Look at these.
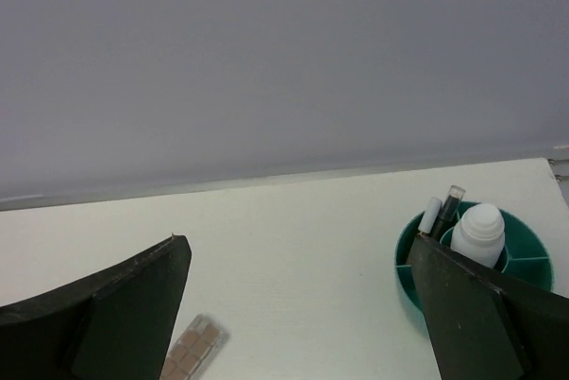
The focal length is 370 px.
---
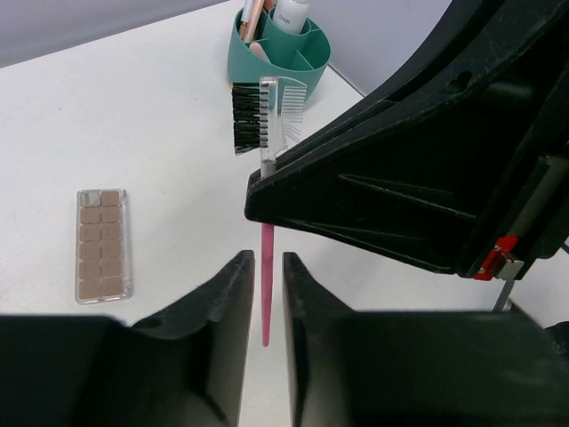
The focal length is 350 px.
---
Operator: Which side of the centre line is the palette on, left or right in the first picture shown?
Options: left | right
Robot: left
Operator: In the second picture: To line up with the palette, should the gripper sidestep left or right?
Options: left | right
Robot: left
